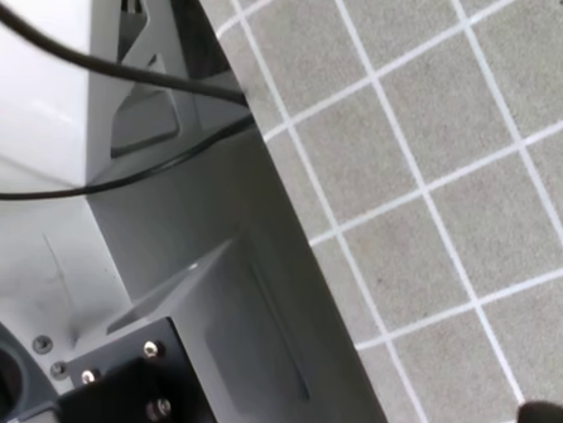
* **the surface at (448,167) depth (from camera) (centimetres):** 30.1
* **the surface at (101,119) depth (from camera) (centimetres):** 46.8
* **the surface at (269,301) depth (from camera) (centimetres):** 58.3
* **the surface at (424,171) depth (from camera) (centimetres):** 30.5
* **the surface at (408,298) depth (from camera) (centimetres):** 31.4
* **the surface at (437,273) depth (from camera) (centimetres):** 30.8
